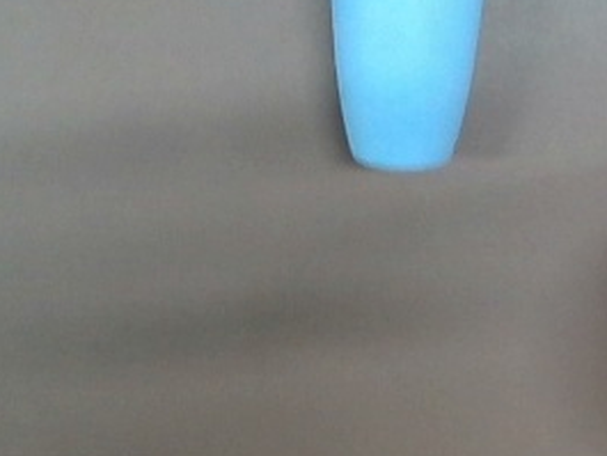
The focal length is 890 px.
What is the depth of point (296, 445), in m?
0.558
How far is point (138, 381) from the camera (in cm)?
54.6
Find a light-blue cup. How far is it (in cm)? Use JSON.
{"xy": [408, 1], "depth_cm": 41.7}
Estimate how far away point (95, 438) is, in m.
0.558
